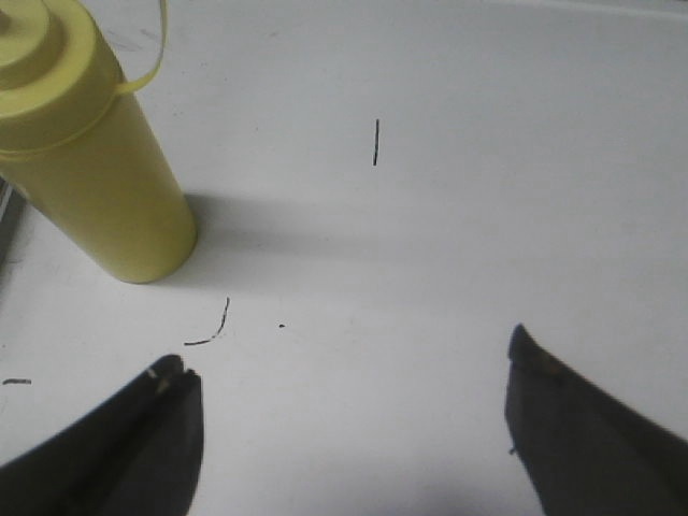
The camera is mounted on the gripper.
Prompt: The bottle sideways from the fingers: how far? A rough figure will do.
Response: 102 mm left

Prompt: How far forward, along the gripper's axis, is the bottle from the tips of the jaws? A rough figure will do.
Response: 102 mm

